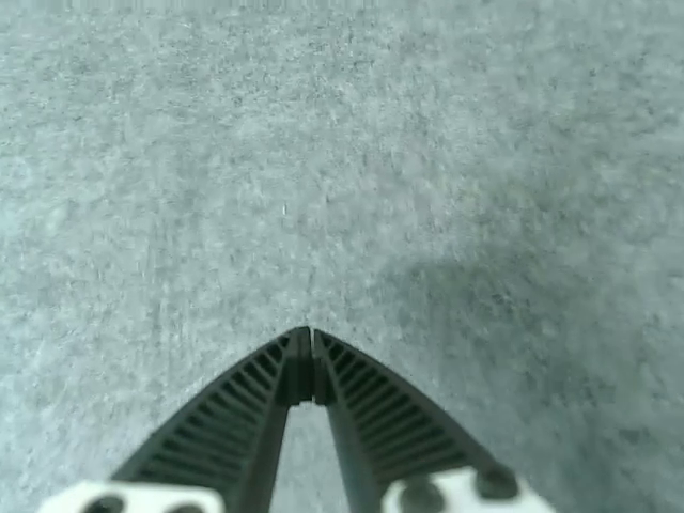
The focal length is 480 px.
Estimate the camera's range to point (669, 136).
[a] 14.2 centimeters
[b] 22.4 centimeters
[b] 22.4 centimeters
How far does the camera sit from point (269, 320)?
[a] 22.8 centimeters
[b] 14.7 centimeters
[a] 22.8 centimeters
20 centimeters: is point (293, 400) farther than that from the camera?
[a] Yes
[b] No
[b] No
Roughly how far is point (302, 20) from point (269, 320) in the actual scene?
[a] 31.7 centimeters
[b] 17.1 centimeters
[b] 17.1 centimeters
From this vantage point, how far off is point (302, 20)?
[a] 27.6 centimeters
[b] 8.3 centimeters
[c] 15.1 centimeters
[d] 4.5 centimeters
[a] 27.6 centimeters
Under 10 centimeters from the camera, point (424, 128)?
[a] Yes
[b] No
[b] No
